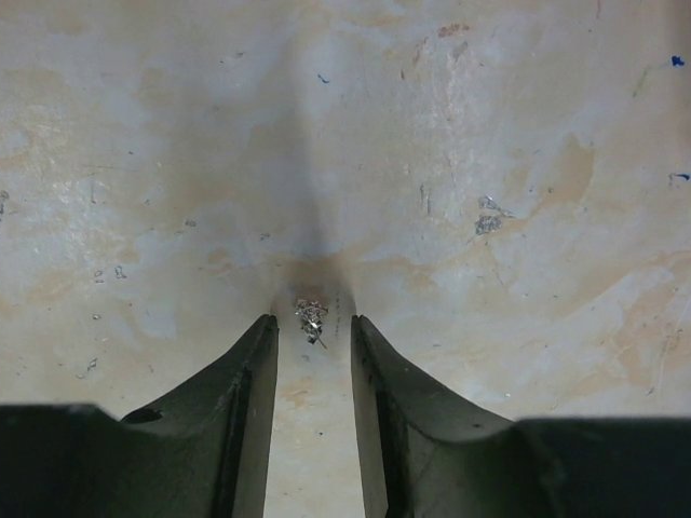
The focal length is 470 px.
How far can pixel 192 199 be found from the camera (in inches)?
5.20

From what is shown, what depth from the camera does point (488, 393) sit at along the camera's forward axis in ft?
0.58

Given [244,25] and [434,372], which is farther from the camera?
[434,372]

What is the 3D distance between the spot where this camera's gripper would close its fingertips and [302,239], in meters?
0.03

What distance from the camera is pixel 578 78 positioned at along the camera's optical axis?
129 mm

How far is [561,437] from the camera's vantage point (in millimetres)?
33

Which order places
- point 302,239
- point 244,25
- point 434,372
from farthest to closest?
point 434,372, point 302,239, point 244,25

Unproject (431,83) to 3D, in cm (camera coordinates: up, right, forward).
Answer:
(4.7, 2.3, 12.6)

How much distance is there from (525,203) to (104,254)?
0.421 feet

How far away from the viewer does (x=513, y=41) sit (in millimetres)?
123

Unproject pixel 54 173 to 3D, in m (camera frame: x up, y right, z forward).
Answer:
(0.024, -0.082, 0.124)

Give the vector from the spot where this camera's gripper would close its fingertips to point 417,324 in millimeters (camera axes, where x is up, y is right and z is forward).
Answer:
(-3, 35, 10)

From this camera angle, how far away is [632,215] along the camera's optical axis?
15.0 centimetres

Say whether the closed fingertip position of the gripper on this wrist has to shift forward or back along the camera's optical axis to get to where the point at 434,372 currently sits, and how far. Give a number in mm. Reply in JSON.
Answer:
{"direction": "forward", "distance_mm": 21}

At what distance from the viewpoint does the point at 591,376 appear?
177mm

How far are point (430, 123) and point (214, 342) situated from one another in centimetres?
9.7

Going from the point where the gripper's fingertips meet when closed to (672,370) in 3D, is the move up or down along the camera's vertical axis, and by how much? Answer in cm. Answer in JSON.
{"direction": "down", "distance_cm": 2.2}

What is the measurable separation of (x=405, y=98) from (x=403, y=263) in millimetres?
50

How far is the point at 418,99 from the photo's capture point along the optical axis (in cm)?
12.7

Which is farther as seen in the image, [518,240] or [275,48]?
[518,240]

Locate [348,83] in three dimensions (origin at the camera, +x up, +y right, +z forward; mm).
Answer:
(46, 0, 123)

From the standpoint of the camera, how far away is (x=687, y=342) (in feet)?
0.57

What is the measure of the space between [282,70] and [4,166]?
8.2 cm

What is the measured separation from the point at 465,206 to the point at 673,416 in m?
0.11

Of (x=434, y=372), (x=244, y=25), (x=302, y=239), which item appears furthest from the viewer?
(x=434, y=372)

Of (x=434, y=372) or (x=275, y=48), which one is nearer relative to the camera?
(x=275, y=48)
